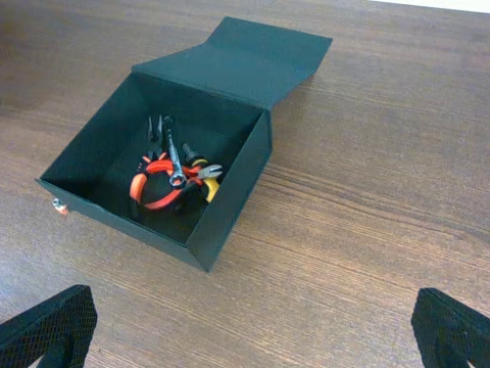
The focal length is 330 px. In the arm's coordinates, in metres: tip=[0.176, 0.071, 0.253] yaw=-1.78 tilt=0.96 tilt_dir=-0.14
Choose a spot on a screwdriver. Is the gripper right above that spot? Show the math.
Screwdriver: pixel (196, 159)
Spot straight below the gripper: (278, 356)
Error right in the image ≈ -0.097 m
Error up in the image ≈ 0.220 m
Image right, in the arm's axes = (cos(yaw), sin(yaw)) = (cos(-1.78), sin(-1.78)) = (-0.208, -0.978)
Image up, in the arm's axes = (-sin(yaw), cos(yaw)) = (0.978, -0.208)
Move = error right · image right + error up · image up = -0.097 · (-0.208, -0.978) + 0.220 · (0.978, -0.208) = (0.235, 0.049) m
New position = tip + move = (0.176, 0.071) + (0.235, 0.049) = (0.411, 0.120) m
Distance to move = √(0.235² + 0.049²) = 0.240 m
Lined up (within 0.02 m)? 0.240 ≥ 0.02, so no
